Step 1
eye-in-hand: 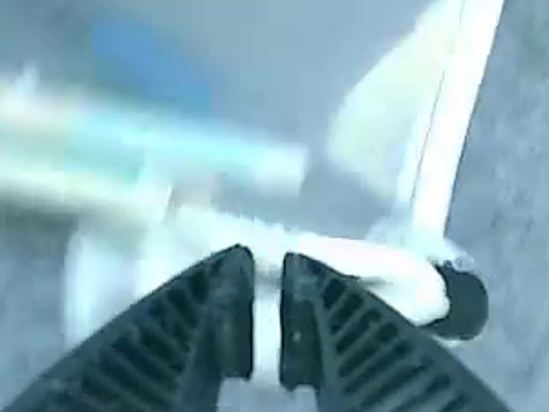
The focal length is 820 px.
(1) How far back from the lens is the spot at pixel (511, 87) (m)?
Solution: 0.257 m.
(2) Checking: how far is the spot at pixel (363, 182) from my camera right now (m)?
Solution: 0.258 m.
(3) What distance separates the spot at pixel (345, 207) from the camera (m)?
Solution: 0.258 m.
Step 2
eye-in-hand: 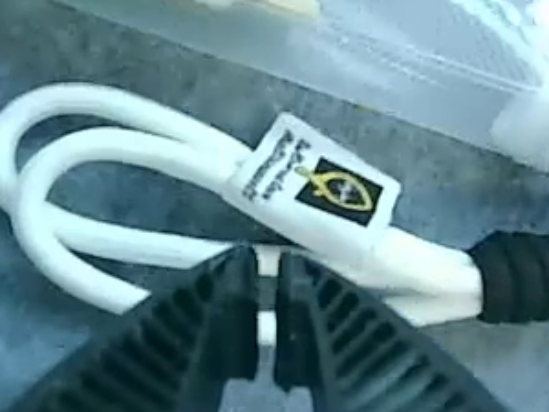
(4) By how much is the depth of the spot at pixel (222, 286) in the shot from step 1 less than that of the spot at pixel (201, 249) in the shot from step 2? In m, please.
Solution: 0.028 m.
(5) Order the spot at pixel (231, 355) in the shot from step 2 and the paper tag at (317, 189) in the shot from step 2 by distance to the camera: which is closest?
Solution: The spot at pixel (231, 355) in the shot from step 2.
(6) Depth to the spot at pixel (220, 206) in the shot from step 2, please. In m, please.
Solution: 0.160 m.
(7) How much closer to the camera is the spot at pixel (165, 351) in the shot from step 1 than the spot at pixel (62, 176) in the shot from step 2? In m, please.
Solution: 0.045 m.
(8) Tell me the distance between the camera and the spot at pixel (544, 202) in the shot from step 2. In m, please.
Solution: 0.175 m.
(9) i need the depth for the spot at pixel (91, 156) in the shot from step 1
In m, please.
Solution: 0.249 m.
